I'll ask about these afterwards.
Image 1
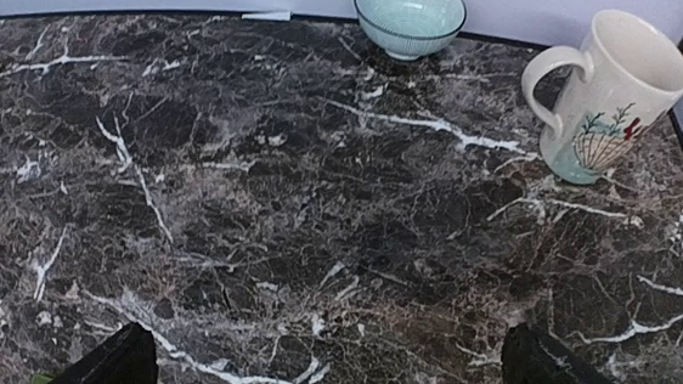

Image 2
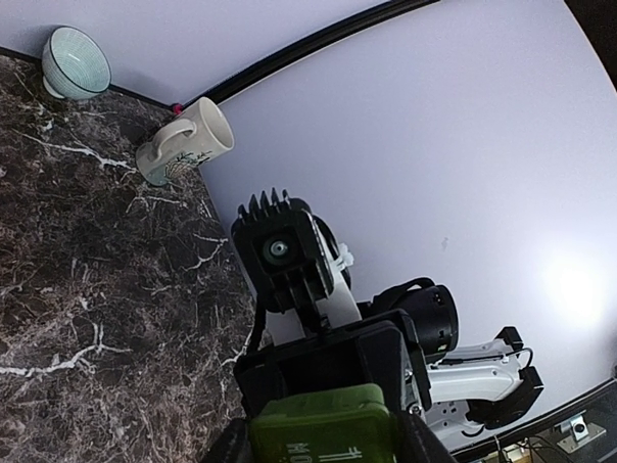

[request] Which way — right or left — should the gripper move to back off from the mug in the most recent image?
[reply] right
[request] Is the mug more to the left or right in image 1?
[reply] right
